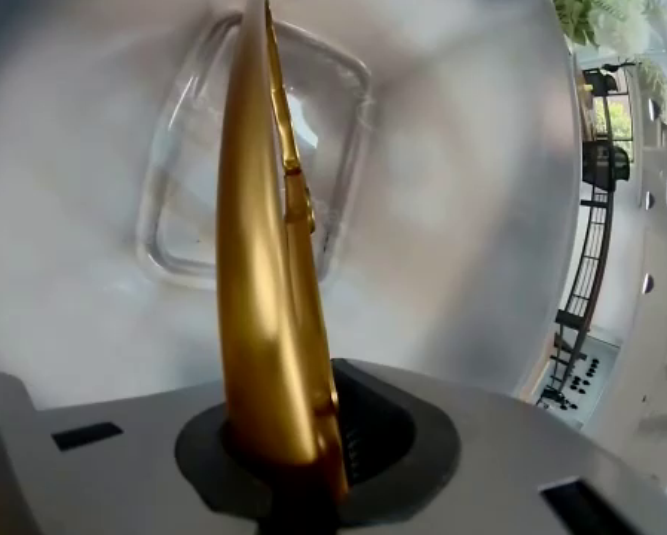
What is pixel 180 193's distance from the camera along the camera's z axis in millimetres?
187

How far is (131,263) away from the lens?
183mm

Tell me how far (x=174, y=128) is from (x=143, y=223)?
10.2cm

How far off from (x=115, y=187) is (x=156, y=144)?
6.0 cm

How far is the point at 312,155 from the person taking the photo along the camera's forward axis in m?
0.242

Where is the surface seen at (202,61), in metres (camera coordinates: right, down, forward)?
(-0.137, -0.215, 0.157)

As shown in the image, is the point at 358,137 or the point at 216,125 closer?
the point at 216,125

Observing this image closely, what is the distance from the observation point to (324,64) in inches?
8.54

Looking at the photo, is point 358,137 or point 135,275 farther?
point 358,137

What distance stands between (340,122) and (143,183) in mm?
235

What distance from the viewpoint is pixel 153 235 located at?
186mm

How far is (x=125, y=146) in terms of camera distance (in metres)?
0.148

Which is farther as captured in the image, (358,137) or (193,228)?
(358,137)

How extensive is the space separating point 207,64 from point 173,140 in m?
0.093

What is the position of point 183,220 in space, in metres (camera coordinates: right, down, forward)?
(-0.151, -0.045, 0.195)

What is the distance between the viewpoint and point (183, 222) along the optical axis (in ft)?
0.640

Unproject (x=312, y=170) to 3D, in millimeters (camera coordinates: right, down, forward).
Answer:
(-24, -114, 246)

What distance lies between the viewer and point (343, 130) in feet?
0.818

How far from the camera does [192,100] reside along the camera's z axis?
16.7 centimetres

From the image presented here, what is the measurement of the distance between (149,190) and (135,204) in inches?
0.76

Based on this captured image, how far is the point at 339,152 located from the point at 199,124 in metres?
0.162
